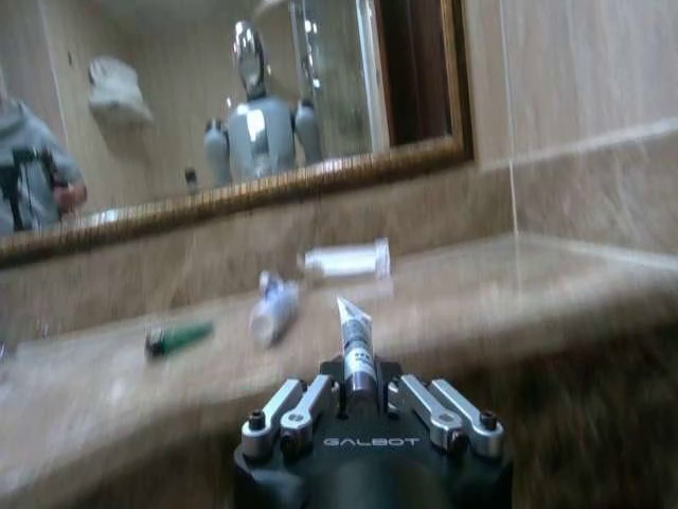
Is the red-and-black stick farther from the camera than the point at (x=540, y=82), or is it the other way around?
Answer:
no red-and-black stick in view
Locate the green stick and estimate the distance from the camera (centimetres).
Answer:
(x=178, y=337), 50.8 centimeters
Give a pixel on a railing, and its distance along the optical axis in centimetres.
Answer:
not in the image
